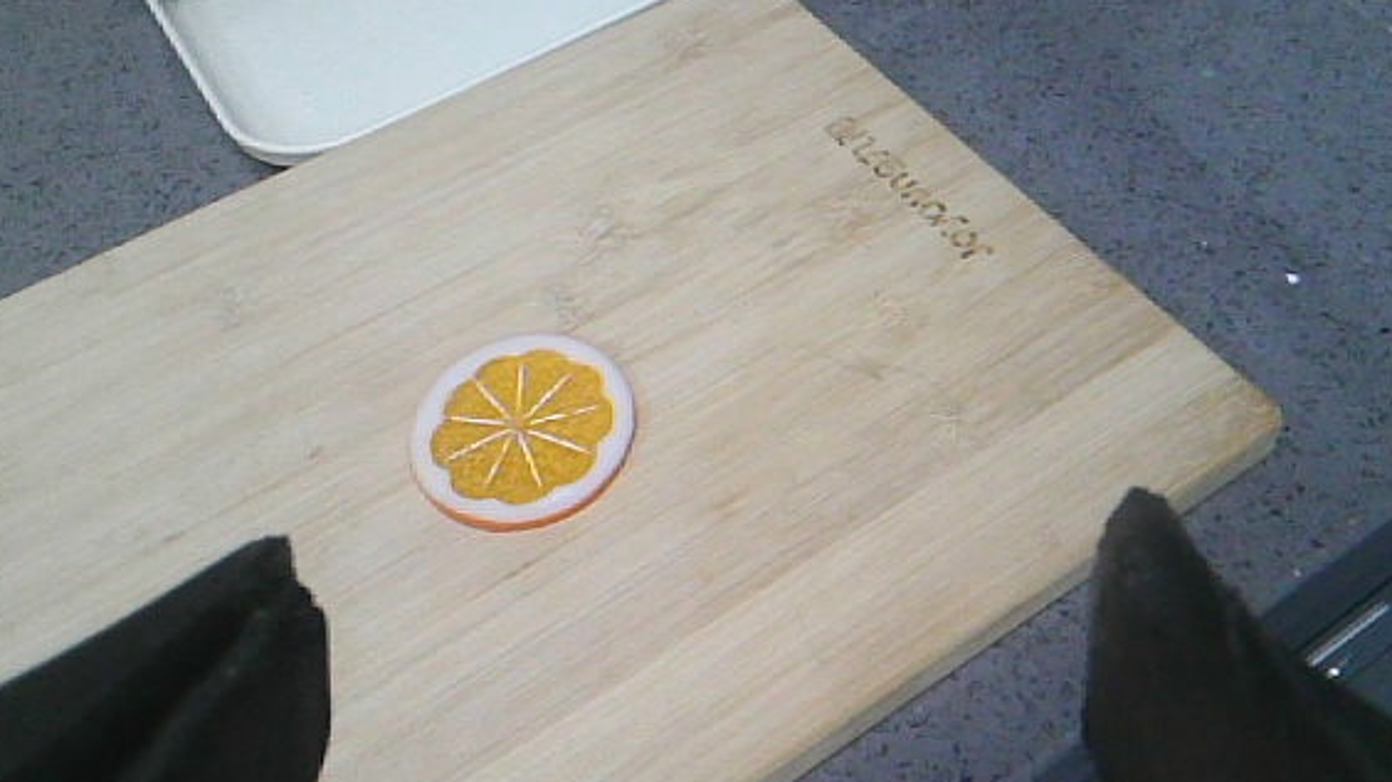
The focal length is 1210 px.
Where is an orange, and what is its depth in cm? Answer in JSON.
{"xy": [522, 437], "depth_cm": 30.4}
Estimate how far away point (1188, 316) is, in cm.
33.3
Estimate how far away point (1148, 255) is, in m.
0.346
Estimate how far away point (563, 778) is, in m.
0.256
